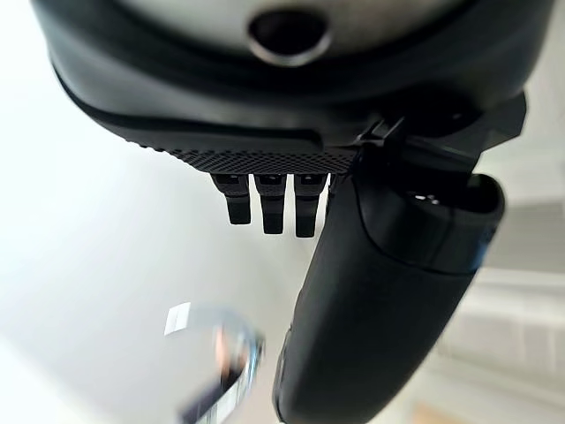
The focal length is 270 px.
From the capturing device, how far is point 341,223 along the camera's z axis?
0.227 feet

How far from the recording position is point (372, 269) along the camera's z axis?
2.58 inches

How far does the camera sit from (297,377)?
9.3 centimetres

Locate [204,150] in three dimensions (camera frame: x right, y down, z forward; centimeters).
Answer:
(-2.4, -1.9, 7.0)

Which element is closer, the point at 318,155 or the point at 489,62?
the point at 489,62

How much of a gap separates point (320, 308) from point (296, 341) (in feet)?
0.068

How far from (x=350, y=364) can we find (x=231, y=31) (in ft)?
0.284

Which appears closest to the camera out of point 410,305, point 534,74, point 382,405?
point 410,305

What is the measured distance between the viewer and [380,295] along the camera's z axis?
0.068m

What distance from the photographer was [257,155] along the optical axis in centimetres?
7.3

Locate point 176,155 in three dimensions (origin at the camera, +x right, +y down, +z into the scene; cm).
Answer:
(-3.3, -1.9, 7.5)

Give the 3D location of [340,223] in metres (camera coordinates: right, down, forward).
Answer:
(0.012, 0.000, 0.069)

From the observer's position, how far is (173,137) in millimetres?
61

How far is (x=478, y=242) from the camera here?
59mm

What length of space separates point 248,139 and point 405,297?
0.053m

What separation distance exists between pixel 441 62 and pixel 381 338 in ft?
0.215

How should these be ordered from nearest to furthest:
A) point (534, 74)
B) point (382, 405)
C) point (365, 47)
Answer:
point (365, 47)
point (382, 405)
point (534, 74)

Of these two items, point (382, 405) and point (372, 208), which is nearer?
point (372, 208)

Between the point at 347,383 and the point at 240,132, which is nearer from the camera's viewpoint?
the point at 240,132

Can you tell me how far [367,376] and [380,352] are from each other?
12mm

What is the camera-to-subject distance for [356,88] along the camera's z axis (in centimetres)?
4.9

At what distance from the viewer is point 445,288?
6.4 cm

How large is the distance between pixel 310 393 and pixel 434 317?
0.051m
